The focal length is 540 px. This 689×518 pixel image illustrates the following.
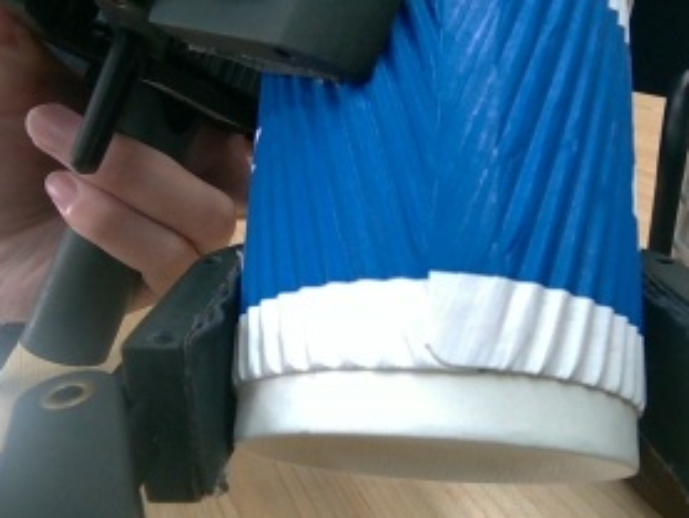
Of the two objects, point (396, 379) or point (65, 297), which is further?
point (65, 297)

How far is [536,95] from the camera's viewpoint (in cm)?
6.5

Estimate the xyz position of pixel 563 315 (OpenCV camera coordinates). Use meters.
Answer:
(0.026, 0.007, 0.062)

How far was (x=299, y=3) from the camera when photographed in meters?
0.073

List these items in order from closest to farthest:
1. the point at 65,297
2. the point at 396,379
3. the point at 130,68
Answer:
the point at 396,379, the point at 130,68, the point at 65,297

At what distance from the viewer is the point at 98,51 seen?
5.47 inches

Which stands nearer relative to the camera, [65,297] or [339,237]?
[339,237]

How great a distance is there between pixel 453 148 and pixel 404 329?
22 millimetres

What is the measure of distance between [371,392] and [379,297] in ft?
0.035

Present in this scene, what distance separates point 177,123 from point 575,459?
15.2 centimetres

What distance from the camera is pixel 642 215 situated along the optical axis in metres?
0.334

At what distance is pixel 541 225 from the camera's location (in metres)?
0.063

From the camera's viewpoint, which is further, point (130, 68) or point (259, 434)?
point (130, 68)

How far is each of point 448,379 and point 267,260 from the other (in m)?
0.029

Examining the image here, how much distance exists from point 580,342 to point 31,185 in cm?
18.5

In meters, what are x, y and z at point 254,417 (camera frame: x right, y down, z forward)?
(-0.011, 0.020, 0.070)

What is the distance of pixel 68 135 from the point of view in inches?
6.14

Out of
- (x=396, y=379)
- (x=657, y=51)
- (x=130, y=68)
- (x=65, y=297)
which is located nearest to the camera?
(x=396, y=379)

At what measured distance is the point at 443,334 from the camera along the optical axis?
0.198 feet

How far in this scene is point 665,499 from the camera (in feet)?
0.548

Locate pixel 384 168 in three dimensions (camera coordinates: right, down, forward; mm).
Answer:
(5, -11, 65)

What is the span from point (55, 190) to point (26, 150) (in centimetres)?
2.3

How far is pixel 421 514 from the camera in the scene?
187mm
